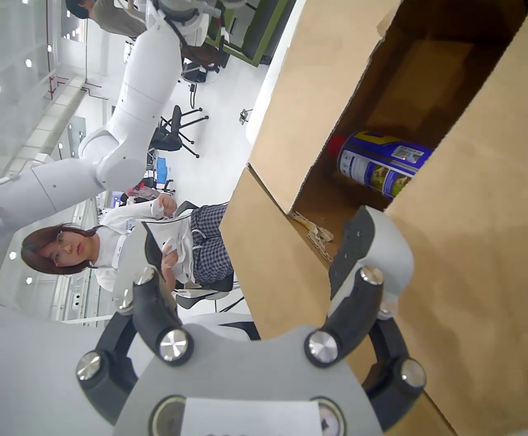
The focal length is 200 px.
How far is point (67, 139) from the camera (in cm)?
452.2
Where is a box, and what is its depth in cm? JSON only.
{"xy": [279, 268], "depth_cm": 20.1}
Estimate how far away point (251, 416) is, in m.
0.044
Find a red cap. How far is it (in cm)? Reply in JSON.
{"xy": [335, 146], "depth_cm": 26.9}
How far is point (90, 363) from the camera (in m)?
0.060
